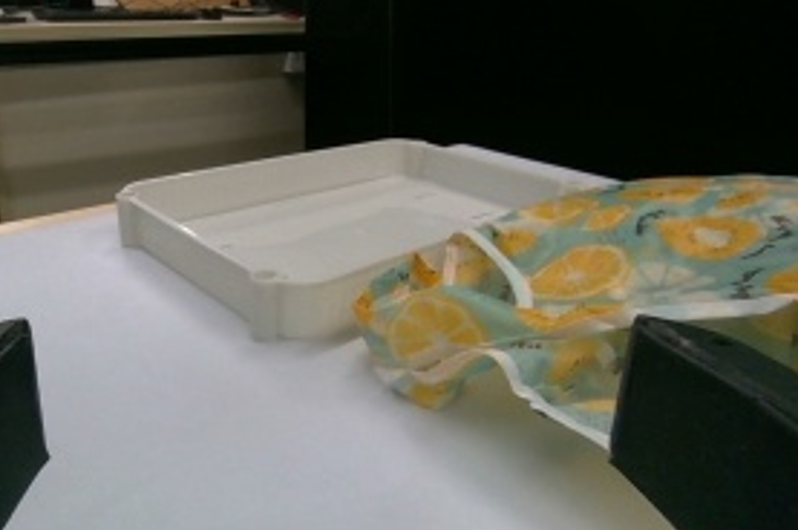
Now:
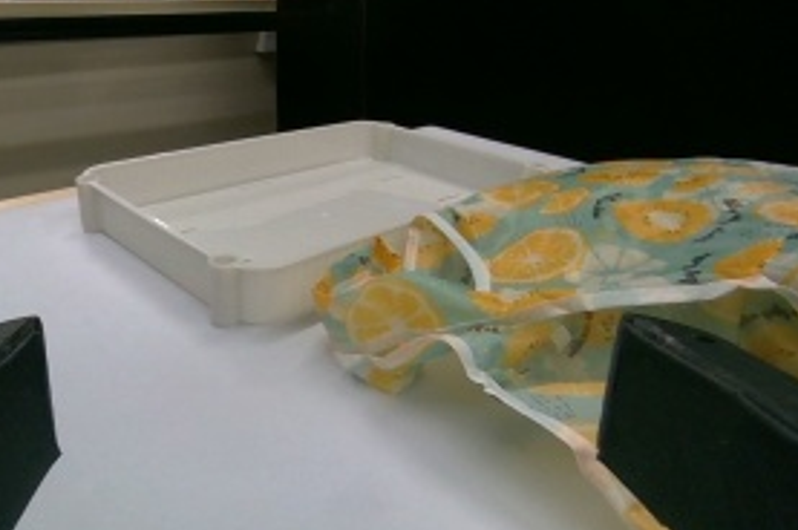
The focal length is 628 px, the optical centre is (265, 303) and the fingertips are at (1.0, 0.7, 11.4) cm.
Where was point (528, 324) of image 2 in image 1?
[573, 340]
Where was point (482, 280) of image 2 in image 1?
[523, 297]
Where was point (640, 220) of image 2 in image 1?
[685, 237]
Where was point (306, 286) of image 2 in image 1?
[347, 301]
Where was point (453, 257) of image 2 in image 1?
[492, 274]
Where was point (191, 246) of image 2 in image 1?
[231, 261]
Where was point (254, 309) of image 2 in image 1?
[295, 324]
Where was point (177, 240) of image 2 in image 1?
[216, 255]
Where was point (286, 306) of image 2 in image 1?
[327, 321]
